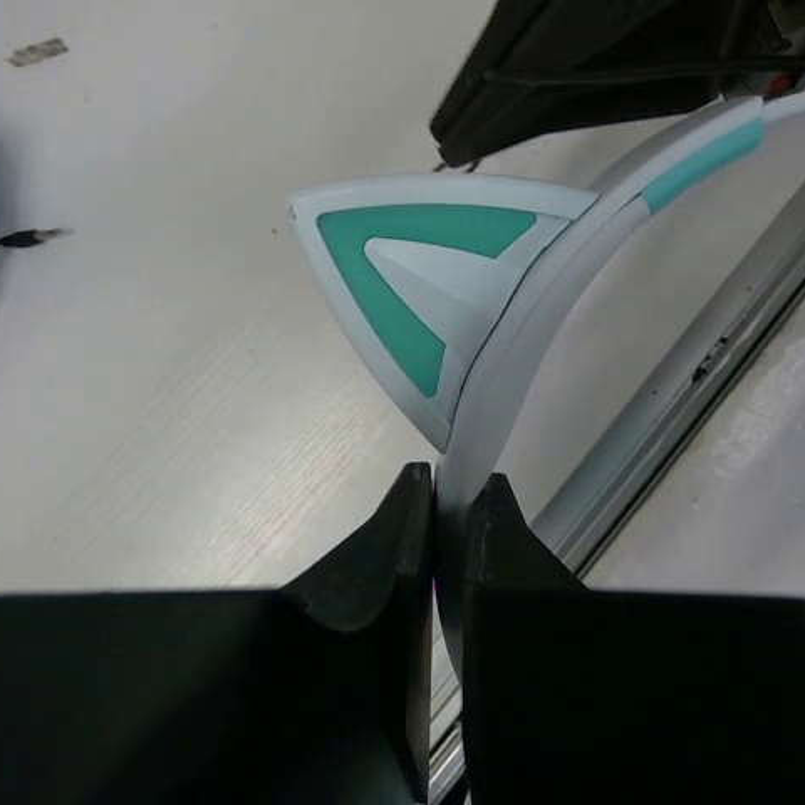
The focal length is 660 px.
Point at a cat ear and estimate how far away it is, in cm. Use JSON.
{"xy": [421, 259], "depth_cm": 11.8}
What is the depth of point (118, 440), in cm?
36.4
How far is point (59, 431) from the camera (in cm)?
36.1
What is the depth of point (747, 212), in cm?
40.4
